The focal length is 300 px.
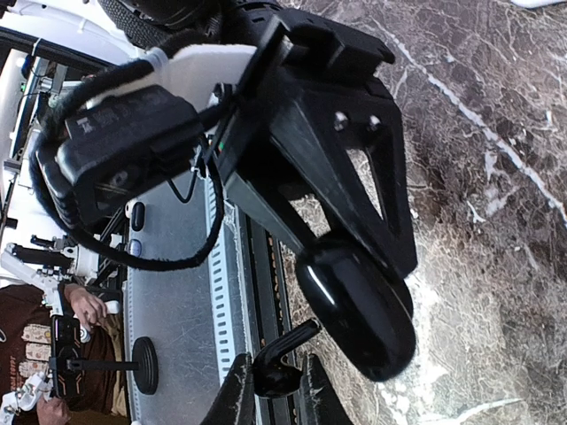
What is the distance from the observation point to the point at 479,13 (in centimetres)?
17.5

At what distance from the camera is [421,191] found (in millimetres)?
202

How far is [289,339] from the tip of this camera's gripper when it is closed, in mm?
11

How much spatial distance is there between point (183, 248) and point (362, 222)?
0.39m

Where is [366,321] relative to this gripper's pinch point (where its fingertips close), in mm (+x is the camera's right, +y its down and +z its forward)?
(25, -21, -14)

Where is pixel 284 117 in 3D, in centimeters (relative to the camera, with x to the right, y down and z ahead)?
(0.4, -3.4, 10.4)

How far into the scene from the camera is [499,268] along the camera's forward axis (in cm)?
15.1

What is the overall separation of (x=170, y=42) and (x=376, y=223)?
0.10 metres

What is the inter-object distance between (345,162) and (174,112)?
6.0 cm

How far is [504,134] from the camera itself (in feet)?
0.52

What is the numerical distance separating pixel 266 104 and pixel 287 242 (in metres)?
0.06

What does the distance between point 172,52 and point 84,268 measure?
0.96 meters

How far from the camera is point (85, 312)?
53.8 centimetres

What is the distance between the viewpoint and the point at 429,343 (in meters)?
0.17

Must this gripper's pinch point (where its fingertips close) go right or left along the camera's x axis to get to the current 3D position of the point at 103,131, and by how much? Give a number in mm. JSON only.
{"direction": "left", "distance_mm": 50}

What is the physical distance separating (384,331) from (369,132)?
0.08 meters

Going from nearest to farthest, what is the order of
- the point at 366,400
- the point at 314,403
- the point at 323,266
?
the point at 314,403 → the point at 323,266 → the point at 366,400

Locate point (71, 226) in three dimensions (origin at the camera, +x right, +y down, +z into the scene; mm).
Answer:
(-67, 4, 85)

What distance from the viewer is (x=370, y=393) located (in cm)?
19.4

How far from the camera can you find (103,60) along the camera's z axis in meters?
0.55

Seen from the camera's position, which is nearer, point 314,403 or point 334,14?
point 314,403

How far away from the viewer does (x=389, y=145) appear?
122 mm

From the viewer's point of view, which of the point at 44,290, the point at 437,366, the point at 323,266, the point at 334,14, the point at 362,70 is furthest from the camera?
the point at 44,290

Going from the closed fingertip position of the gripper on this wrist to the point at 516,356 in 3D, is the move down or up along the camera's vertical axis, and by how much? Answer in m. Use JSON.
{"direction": "down", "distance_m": 0.034}

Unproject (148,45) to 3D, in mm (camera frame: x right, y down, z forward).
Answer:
(-71, -94, 142)

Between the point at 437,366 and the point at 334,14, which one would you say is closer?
the point at 437,366

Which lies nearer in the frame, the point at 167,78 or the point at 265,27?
the point at 167,78
